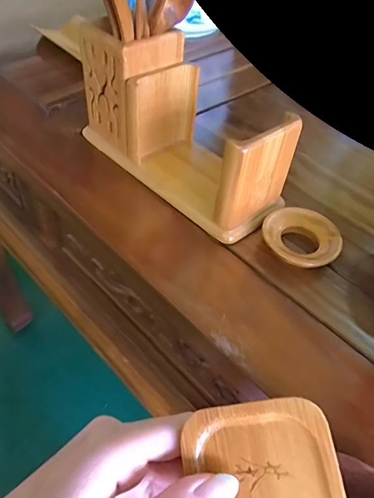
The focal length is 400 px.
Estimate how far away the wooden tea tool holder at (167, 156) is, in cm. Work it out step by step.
Endpoints: (80, 42), (283, 188)
True size ≈ 20.5 cm
Apparent size = √((283 − 80)² + (188 − 42)²) = 250 px
Distance = focal length × true size ÷ apparent size = 400 × 20.5 ÷ 250 = 32.8 cm
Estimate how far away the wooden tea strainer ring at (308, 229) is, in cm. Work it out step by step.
Endpoints: (263, 239), (342, 239)
True size ≈ 6.0 cm
Apparent size = 342 − 263 = 79 px
Distance = focal length × true size ÷ apparent size = 400 × 6.0 ÷ 79 = 30.4 cm
